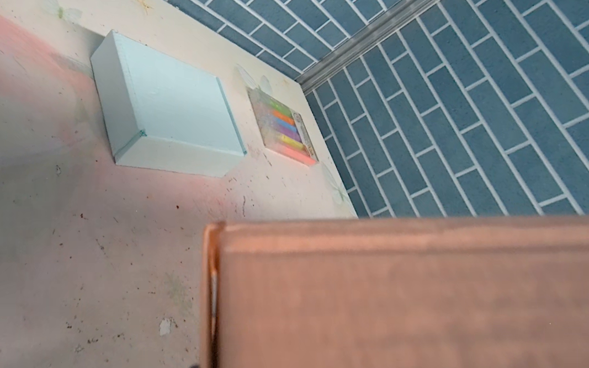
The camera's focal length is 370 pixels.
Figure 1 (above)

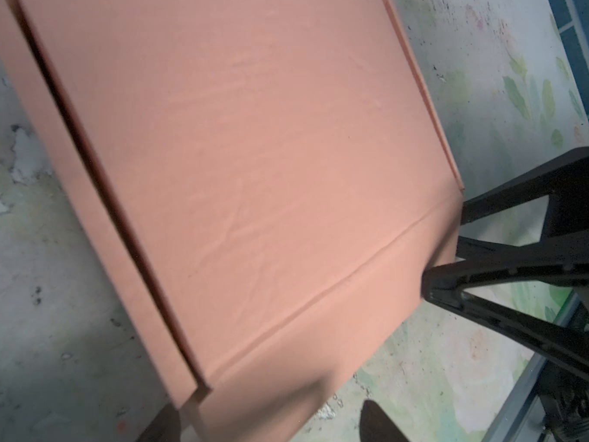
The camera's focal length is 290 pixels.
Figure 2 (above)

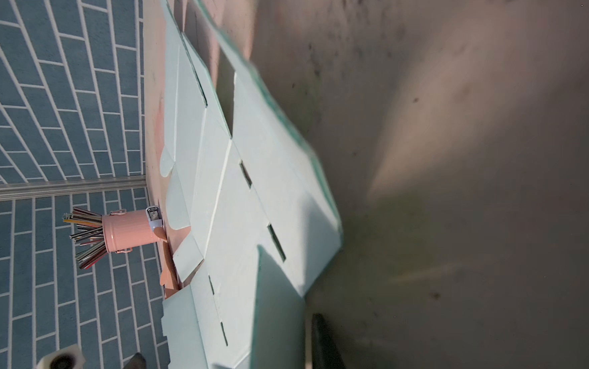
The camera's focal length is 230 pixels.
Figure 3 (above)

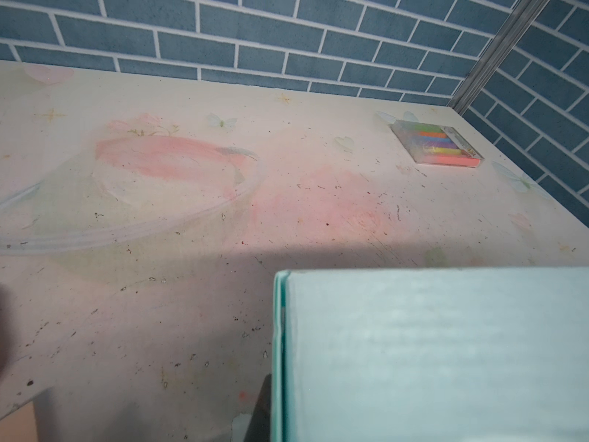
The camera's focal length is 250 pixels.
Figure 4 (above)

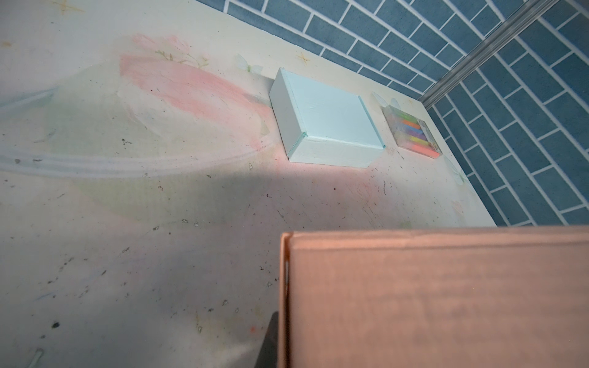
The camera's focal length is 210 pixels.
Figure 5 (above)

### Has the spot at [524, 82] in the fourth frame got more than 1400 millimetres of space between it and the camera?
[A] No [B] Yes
A

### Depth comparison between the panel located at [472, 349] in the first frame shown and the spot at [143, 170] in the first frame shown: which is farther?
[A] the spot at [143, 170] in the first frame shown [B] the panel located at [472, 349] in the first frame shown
A

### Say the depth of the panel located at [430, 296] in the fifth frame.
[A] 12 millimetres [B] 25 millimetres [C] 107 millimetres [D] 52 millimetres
D

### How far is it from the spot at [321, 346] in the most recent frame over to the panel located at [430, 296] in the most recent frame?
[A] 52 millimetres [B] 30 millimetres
B

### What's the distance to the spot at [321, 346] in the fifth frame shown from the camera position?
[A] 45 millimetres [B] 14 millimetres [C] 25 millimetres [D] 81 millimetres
A

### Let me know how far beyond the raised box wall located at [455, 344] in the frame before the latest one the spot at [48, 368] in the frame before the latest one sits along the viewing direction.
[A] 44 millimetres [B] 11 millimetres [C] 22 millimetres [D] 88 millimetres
D

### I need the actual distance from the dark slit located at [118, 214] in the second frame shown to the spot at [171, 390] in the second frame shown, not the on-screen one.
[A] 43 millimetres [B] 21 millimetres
A

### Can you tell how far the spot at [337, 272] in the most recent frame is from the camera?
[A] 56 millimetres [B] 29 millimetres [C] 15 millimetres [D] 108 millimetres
A

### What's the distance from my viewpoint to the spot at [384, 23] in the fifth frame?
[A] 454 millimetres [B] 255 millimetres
A

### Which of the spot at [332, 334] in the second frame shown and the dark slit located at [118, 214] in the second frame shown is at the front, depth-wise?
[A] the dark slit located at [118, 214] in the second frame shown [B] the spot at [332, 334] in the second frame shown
A

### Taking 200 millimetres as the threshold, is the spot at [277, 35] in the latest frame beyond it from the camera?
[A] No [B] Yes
B

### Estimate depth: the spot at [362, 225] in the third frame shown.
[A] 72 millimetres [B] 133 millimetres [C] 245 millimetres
A

